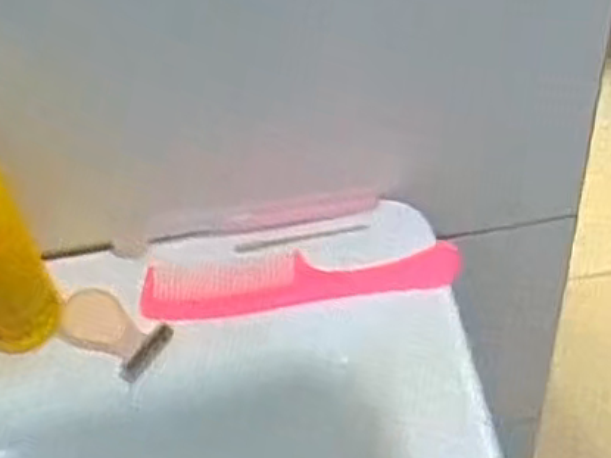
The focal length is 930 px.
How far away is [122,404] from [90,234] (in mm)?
124

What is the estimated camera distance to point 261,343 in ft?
2.01

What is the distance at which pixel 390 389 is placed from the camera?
591mm

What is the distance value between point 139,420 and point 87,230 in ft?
0.46

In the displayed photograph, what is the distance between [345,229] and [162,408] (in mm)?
173

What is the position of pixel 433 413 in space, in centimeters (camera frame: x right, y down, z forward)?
(7.9, 11.4, 57.2)

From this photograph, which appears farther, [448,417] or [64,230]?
[64,230]

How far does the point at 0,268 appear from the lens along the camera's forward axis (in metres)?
0.56

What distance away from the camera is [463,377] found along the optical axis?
1.866ft

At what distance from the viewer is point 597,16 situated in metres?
0.65

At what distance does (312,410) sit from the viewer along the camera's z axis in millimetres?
603

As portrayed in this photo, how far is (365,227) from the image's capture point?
65.3 cm

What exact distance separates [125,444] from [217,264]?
0.431ft

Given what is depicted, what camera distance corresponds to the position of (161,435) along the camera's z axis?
0.61m

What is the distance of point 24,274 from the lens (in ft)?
1.88

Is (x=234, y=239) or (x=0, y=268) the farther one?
(x=234, y=239)

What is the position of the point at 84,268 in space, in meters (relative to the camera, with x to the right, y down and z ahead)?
(-0.156, 0.028, 0.668)

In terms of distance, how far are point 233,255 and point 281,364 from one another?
0.297 feet

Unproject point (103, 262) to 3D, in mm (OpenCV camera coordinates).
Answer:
(-143, 24, 668)

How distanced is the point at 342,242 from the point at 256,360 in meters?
0.10
